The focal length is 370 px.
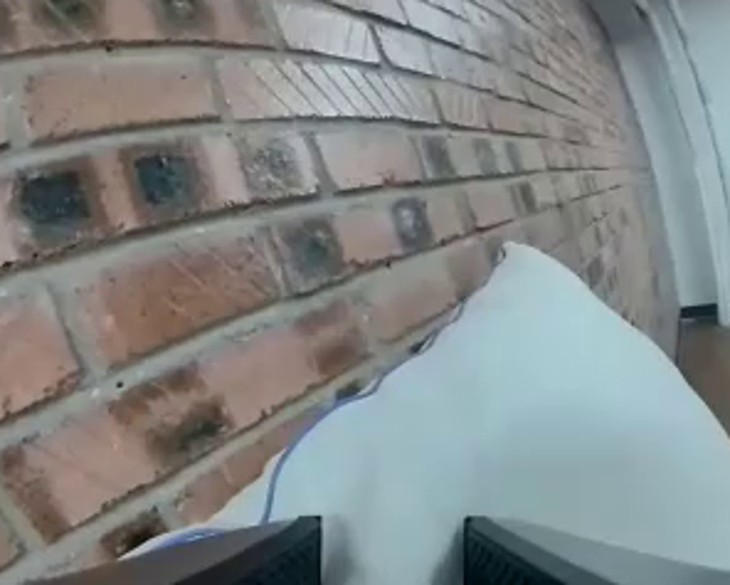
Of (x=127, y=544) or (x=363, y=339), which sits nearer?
(x=127, y=544)

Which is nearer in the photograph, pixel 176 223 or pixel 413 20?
pixel 176 223

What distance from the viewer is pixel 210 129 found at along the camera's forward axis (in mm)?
219

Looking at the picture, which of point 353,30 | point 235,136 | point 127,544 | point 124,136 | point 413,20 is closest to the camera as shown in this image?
point 127,544

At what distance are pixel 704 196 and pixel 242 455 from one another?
293.0 cm

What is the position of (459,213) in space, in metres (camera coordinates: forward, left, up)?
(0.383, -0.099, 0.084)

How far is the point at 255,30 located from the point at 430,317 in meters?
0.270

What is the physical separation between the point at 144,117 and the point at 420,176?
0.236m

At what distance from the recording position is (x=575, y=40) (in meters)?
1.090

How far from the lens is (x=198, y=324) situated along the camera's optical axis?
7.76 inches

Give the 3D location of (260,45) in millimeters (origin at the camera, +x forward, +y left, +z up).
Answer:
(251, 78, 183)

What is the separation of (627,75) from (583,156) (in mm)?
2343

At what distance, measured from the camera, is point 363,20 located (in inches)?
13.03

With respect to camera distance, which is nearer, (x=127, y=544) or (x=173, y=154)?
(x=127, y=544)

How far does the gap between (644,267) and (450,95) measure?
1.268 m

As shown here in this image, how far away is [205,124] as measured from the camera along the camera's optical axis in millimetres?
217

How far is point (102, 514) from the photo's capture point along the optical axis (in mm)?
144

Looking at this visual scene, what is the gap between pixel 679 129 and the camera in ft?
6.661

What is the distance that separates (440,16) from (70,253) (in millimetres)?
501

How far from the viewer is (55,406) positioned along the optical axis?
14.3 cm

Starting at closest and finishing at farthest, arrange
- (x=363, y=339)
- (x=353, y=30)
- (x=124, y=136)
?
(x=124, y=136) < (x=363, y=339) < (x=353, y=30)

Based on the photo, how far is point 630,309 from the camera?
0.930 metres

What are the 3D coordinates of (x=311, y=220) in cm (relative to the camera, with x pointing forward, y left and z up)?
(25.9, 3.7, 5.0)
